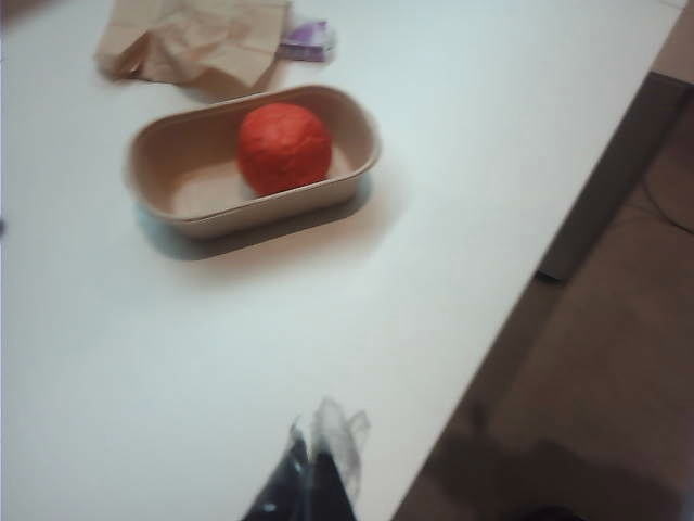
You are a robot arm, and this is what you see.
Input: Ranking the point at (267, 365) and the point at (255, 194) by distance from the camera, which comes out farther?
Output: point at (255, 194)
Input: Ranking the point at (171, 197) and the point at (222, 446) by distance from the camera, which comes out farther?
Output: point at (171, 197)
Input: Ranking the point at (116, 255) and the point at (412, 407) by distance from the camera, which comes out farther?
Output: point at (116, 255)
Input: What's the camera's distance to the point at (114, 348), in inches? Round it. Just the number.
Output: 13
